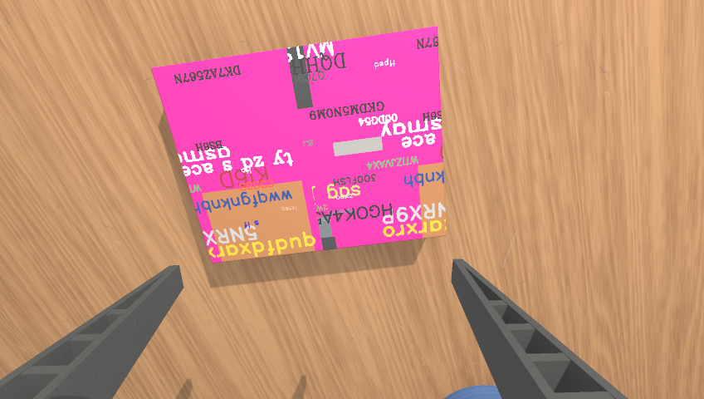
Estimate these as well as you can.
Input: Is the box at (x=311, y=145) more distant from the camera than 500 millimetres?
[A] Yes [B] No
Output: B
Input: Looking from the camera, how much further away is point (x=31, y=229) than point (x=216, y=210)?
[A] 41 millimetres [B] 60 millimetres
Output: A
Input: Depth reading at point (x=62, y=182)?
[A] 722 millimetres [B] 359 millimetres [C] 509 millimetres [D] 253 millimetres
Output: D
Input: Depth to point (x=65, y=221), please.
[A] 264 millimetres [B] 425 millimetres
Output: A
